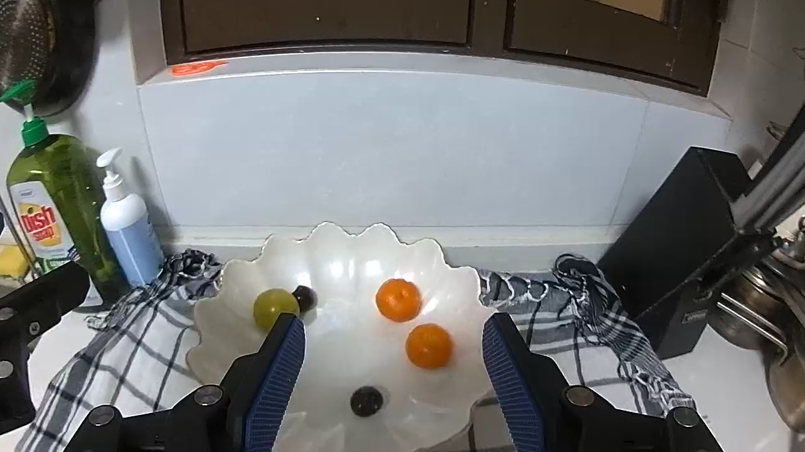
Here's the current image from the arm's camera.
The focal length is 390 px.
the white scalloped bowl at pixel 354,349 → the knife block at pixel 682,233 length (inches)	14.2
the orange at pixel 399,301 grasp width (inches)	1.9
